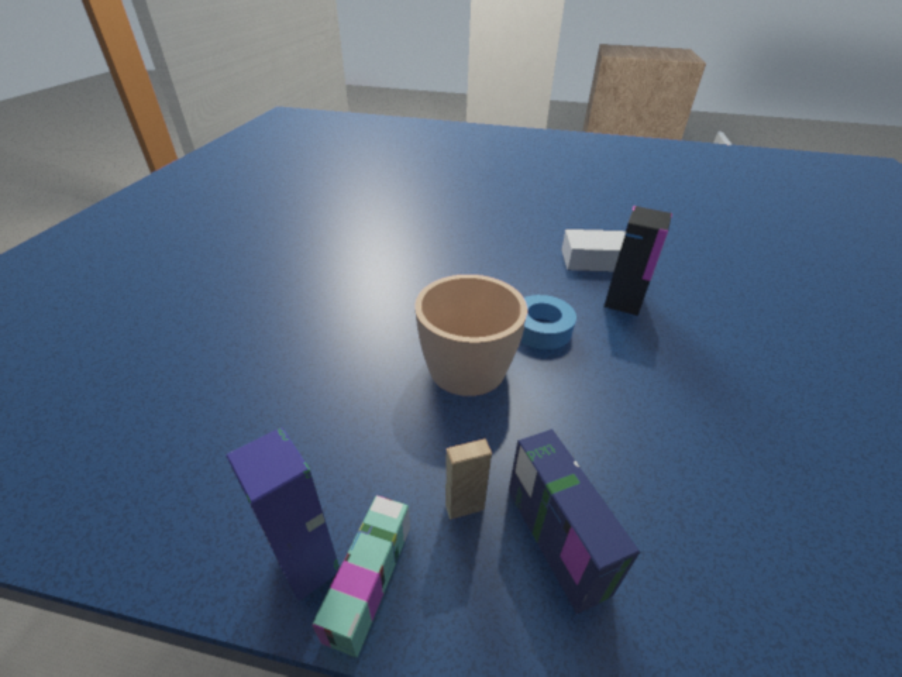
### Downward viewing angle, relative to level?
approx. 40°

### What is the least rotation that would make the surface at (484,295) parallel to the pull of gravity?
approx. 4°

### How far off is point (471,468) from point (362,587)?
approx. 0.081 m

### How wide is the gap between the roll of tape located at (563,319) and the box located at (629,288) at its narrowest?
approx. 0.048 m

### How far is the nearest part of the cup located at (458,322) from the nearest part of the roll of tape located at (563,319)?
approx. 0.023 m

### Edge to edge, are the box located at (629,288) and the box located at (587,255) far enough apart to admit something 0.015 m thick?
yes

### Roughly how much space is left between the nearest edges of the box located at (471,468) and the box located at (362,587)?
approx. 0.025 m

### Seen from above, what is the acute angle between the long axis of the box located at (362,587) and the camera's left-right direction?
approx. 72°

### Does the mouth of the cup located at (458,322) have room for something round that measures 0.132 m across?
no

